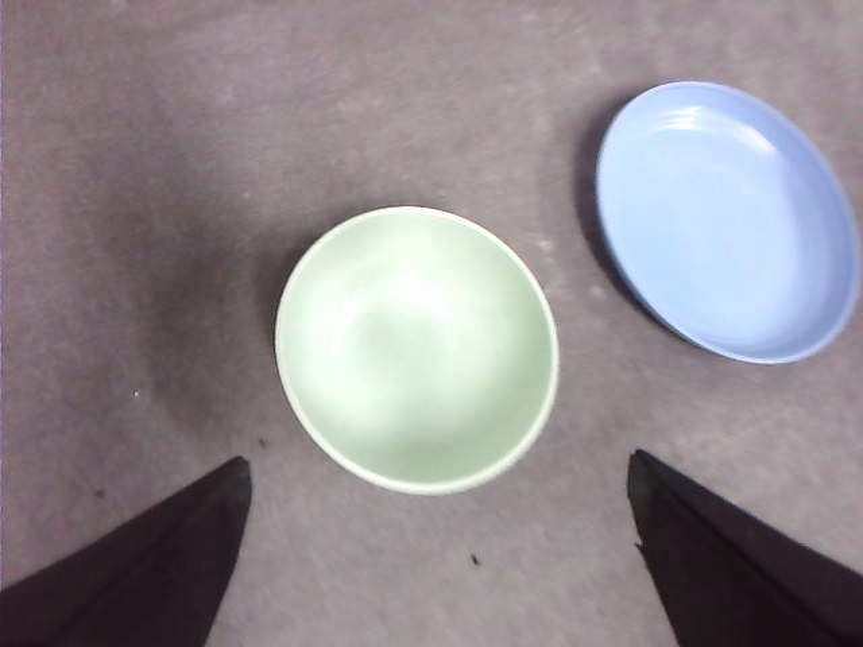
(1) sideways move needed to align with the plate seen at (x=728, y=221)?
Solution: Right 19.8 centimetres
(2) Is the bowl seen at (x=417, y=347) inside 8 centimetres of the manipulator's finger tips?
Solution: No
(3) In gripper-forward terms, how far away is the plate from the tips?
Solution: Around 32.0 centimetres
